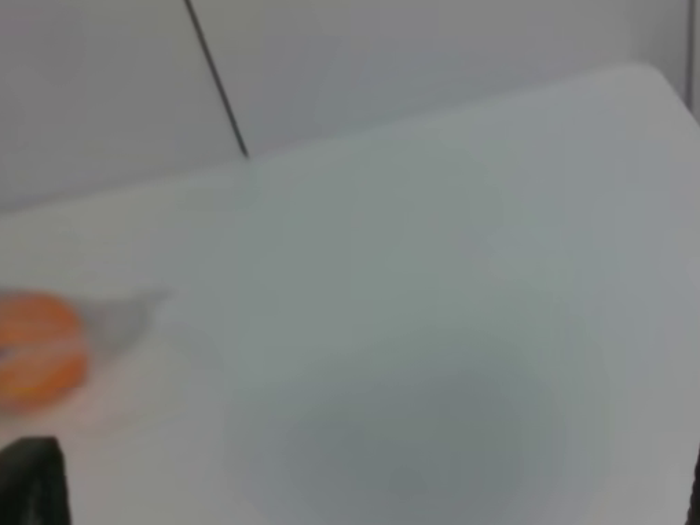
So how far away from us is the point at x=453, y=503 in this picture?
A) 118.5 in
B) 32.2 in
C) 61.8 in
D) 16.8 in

D

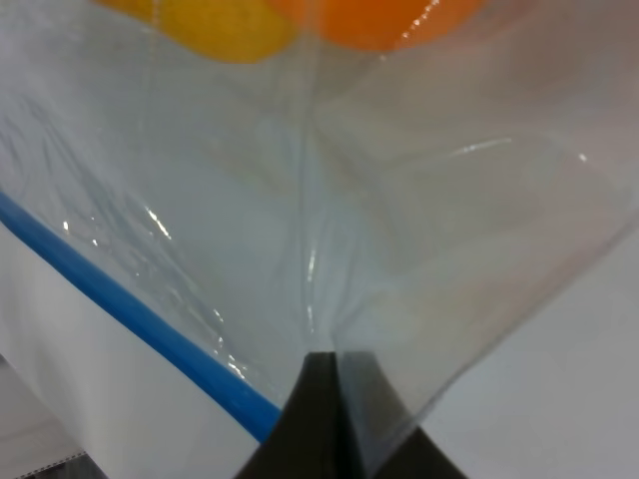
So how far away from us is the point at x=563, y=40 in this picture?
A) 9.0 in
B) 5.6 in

B

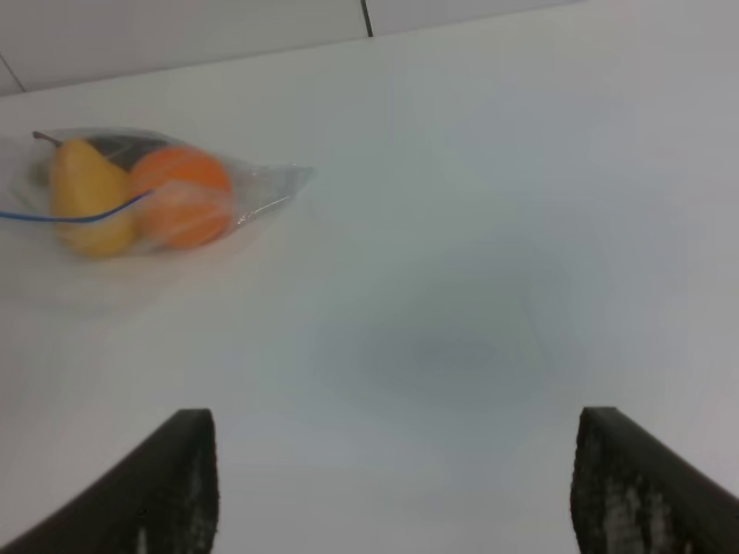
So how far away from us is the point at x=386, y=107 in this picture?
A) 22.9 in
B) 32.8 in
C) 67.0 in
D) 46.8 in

A

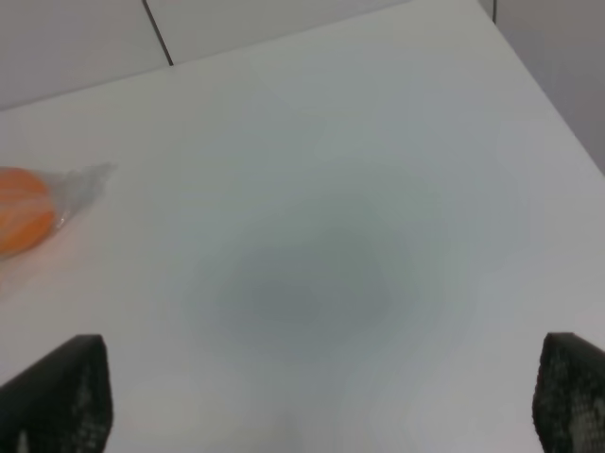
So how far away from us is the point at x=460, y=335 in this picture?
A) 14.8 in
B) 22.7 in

A

